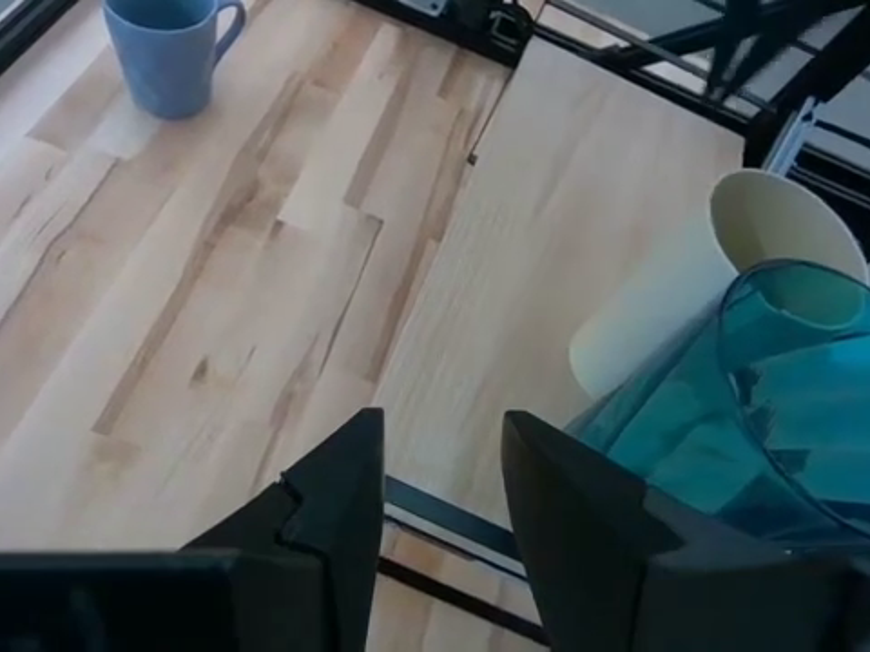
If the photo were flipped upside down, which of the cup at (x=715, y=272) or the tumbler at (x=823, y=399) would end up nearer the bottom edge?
The cup
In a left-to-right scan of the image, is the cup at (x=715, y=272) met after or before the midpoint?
After
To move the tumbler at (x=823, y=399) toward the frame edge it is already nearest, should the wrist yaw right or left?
Left
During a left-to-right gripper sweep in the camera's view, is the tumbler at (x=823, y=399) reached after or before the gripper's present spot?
After
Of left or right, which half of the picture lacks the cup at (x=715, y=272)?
Left
